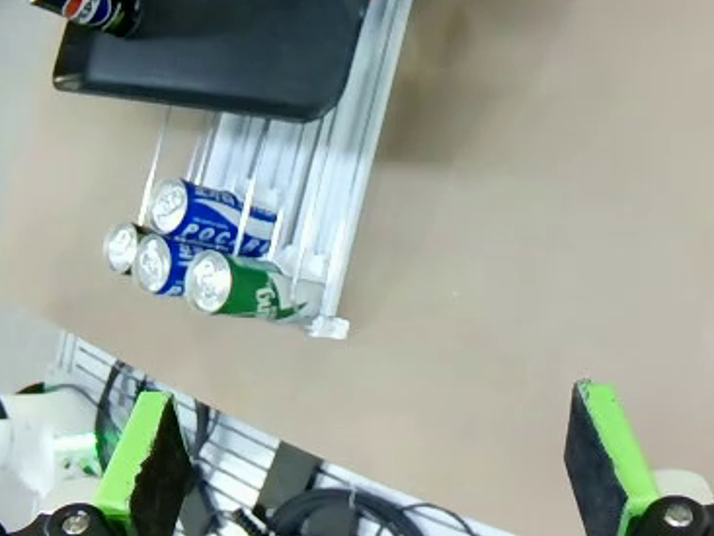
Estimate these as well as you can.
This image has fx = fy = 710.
> From this photo, how wide is the green can near (231, 287)?
A: 4.7 centimeters
B: 8.6 centimeters
A: 4.7 centimeters
> For the log: distance between the green can near (231, 287) and the tray near (231, 39)?
A: 44.2 centimeters
B: 64.3 centimeters
C: 30.4 centimeters
D: 20.9 centimeters
D: 20.9 centimeters
